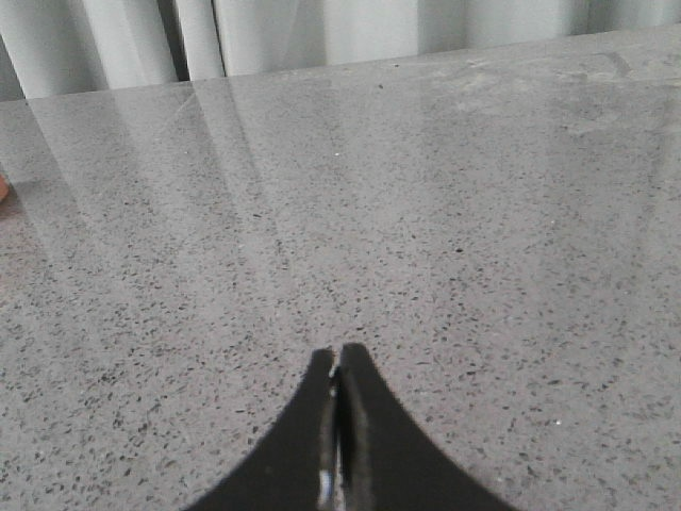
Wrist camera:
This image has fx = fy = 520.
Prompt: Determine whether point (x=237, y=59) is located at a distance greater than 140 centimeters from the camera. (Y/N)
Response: N

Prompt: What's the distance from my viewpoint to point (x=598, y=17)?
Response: 58.0 centimeters

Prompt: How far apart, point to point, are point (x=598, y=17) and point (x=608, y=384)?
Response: 53.5 centimeters

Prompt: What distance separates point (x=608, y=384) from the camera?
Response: 17.9 centimeters

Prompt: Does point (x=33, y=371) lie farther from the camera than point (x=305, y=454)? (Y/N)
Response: Y

